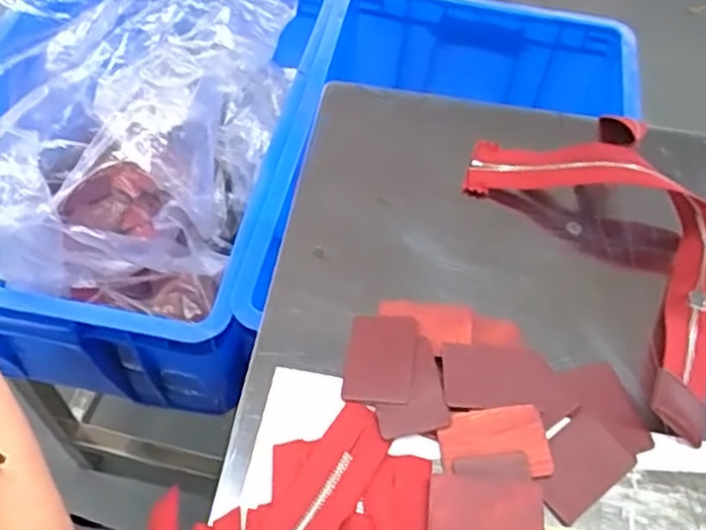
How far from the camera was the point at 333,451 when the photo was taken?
338 mm

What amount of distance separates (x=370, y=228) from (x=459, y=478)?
159 millimetres

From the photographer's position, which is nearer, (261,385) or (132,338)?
(261,385)

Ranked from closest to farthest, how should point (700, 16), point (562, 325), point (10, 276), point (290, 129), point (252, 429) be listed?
point (252, 429) < point (562, 325) < point (10, 276) < point (290, 129) < point (700, 16)

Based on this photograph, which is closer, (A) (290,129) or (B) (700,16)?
(A) (290,129)

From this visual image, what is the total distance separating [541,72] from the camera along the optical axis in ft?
3.073

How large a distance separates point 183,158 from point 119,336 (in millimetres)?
216

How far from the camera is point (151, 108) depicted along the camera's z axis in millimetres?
703

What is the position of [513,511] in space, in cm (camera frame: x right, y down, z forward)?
(7.3, 11.3, 31.9)

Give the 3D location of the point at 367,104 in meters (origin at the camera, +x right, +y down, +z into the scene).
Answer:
(0.010, -0.111, 0.484)

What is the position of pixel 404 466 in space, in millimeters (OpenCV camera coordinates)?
(25, 97, 335)

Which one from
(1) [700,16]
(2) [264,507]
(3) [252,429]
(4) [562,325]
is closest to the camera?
(2) [264,507]

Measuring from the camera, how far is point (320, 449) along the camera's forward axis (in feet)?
1.113

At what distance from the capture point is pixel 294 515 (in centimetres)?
31.5

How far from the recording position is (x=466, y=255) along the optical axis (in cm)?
41.6

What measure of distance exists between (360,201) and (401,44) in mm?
581

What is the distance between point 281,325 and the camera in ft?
1.252

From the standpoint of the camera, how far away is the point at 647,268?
1.507ft

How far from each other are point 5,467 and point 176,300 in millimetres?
380

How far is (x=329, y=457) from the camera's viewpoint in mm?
336

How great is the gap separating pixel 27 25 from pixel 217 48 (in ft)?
0.574

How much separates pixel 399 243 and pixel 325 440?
130 mm

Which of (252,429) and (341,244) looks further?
(341,244)
